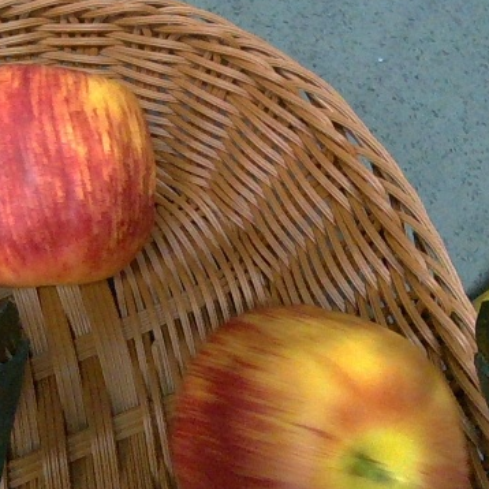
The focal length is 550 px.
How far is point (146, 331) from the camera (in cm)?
19.8
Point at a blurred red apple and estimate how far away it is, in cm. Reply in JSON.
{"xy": [318, 420], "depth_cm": 11.8}
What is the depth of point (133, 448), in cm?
18.0
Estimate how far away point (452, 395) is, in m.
0.146
